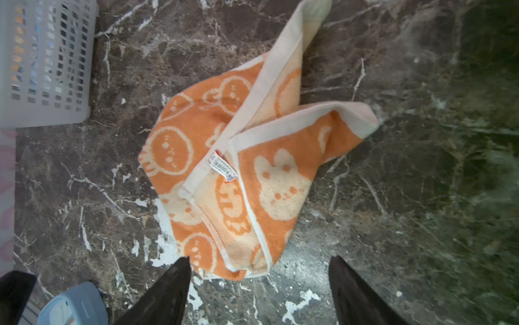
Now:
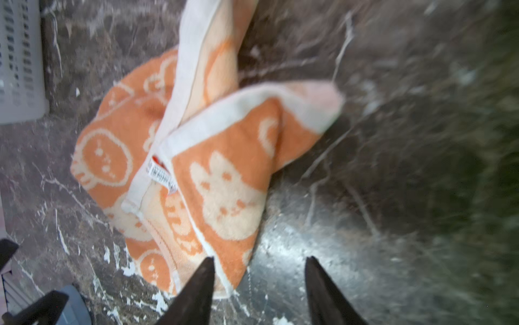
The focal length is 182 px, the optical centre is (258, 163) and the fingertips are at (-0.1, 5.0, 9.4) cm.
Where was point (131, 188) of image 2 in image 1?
[190, 177]
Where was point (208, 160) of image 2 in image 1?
[273, 155]
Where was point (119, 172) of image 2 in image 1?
[180, 163]
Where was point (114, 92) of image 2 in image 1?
[176, 100]
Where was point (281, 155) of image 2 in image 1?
[327, 153]
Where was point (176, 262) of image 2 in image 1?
[224, 242]
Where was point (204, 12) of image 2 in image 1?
[287, 48]
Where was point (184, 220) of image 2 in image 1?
[236, 204]
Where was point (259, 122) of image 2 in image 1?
[320, 127]
